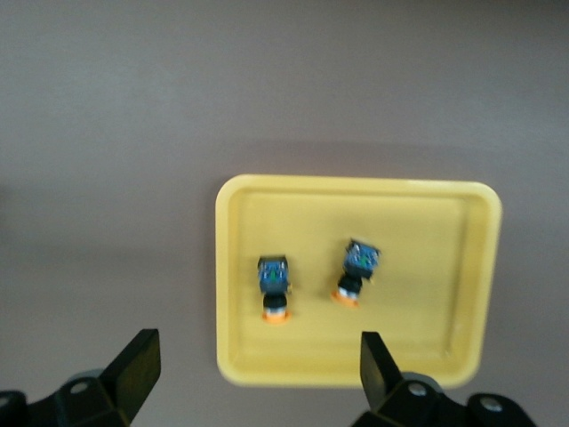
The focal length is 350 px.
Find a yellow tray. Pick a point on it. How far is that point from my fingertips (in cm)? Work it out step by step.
Where the fingertips would meet: at (264, 340), depth ≈ 16.4 cm
Yellow tray: at (433, 229), depth ≈ 43.2 cm
Forward = object depth − fingertip depth = 43.2 − 16.4 = 26.8 cm
Right of the fingertips ≈ 19.6 cm
Down from the fingertips ≈ -4.2 cm
Distance = √(forward² + right² + down²) = √(26.8² + 19.6² + (-4.2)²) = 33.5 cm
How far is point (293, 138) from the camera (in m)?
0.41
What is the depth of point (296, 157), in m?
0.41
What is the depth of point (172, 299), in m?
0.44
